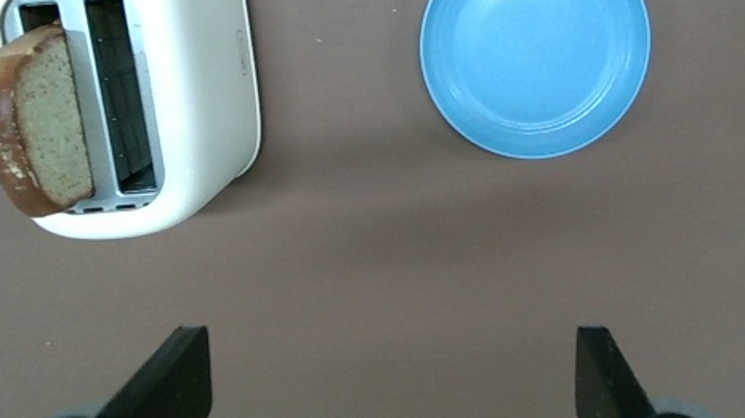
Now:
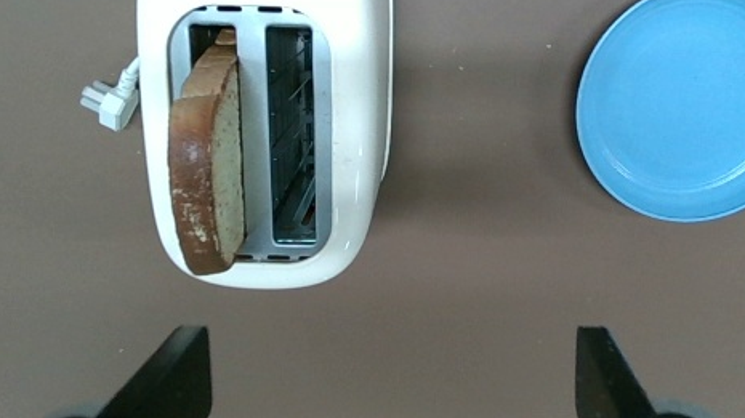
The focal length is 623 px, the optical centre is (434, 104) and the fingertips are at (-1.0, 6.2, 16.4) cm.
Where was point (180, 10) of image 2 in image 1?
out of view
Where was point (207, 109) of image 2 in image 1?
[12, 63]
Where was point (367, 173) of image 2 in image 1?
[196, 120]
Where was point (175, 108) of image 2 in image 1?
out of view
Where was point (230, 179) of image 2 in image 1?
[59, 132]
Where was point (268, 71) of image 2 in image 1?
[93, 39]
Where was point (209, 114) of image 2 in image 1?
[13, 67]
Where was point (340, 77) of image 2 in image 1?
[153, 36]
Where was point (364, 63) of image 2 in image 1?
[176, 21]
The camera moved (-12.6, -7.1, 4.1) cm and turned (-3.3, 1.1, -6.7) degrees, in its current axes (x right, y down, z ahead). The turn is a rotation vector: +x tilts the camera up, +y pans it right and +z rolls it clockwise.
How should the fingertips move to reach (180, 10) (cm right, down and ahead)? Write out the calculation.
Match in image 1: out of view, so can't triangulate
Estimated depth ≈ 32.9 cm
Right of the camera = (x − centre x) × depth ÷ focal length = (180 − 434) × 32.9 ÷ 623 = -13.4 cm
Down from the camera = (y − centre y) × depth ÷ focal length = (10 − 104) × 32.9 ÷ 623 = -5.0 cm
Offset = (right, down, depth) − fingertips = (-13.4, -5.0, 32.9) − (-1.0, 6.2, 16.4) = (-12.4, -11.2, 16.5) cm
Is that point where the fingertips would close? no
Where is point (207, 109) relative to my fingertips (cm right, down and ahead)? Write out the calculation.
Match in image 1: (12, 63)
Lens distortion: small
Without the rotation = (12, 63) rotated by (3.3, -1.1, 6.7) degrees = (1, -25)
Parallax in x = 1 − 207 = -206 px
Pixels from centre = 1 − 434 = -433 px
Depth = (focal length × move right − pixels from centre × move ahead) ÷ parallax = (623 × (-12.6) − (-433) × 4.1) ÷ (-206) = (-7849.8 − (-1775.3)) ÷ (-206) = -6074.5 ÷ (-206) = 29.5 cm
Right of the camera = (x − centre x) × depth ÷ focal length = (207 − 434) × 29.5 ÷ 623 = -10.7 cm
Down from the camera = (y − centre y) × depth ÷ focal length = (109 − 104) × 29.5 ÷ 623 = 0.2 cm
Offset = (right, down, depth) − fingertips = (-10.7, 0.2, 29.5) − (-1.0, 6.2, 16.4) = (-9.7, -6.0, 13.1) cm
Is that point where the fingertips would close? no
